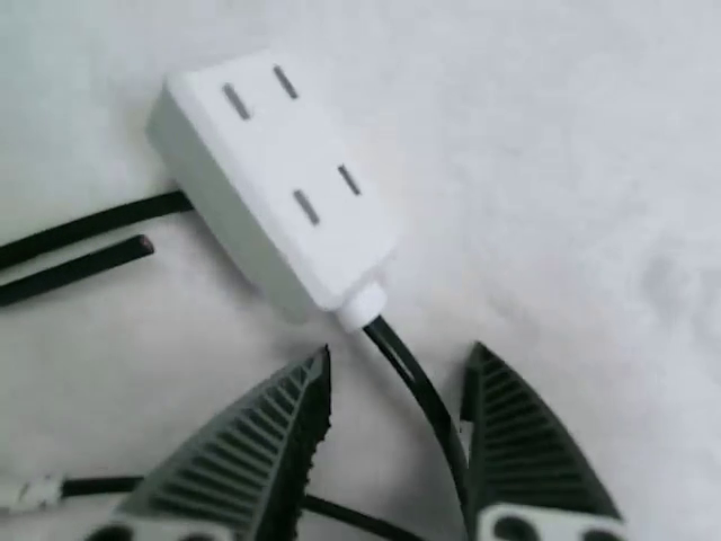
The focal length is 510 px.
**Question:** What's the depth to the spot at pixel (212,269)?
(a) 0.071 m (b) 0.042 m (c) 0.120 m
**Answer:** c

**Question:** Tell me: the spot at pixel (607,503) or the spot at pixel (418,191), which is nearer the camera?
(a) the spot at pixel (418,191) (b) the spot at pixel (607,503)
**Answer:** b

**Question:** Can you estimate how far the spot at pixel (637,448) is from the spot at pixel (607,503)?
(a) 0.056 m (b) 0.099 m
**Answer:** a

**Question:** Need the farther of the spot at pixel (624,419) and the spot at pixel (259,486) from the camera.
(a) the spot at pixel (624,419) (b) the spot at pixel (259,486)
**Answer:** a

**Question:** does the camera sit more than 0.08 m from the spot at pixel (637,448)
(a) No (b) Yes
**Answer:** b

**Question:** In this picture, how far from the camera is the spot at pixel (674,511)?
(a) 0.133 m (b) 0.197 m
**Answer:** a

